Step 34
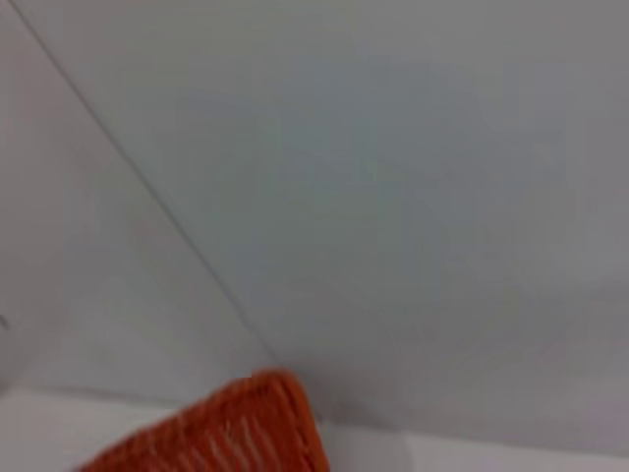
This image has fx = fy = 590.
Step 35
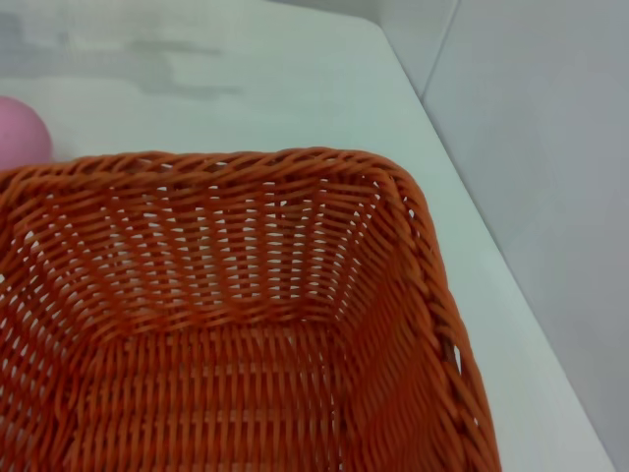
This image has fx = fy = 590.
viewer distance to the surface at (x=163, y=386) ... 31.9 centimetres
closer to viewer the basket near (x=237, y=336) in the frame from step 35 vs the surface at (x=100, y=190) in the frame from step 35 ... the surface at (x=100, y=190) in the frame from step 35
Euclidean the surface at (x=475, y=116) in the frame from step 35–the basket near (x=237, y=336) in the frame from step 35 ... 27.7 centimetres
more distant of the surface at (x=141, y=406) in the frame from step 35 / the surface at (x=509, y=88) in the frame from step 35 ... the surface at (x=509, y=88) in the frame from step 35
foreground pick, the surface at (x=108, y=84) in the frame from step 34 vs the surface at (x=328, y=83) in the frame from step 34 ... the surface at (x=328, y=83) in the frame from step 34
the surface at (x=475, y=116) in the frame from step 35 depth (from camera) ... 49.4 centimetres
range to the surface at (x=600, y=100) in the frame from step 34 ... 22.6 centimetres
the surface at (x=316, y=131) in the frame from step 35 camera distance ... 52.7 centimetres
